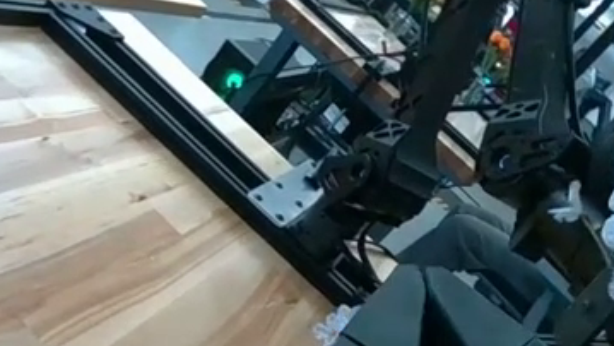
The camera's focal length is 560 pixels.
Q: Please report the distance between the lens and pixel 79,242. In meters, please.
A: 0.424 meters.
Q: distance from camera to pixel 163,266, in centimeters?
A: 45.7 centimeters.
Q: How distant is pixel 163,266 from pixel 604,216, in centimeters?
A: 33.3 centimeters.
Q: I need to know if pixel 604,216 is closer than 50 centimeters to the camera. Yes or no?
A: Yes.
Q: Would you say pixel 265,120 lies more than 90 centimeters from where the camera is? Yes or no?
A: Yes.
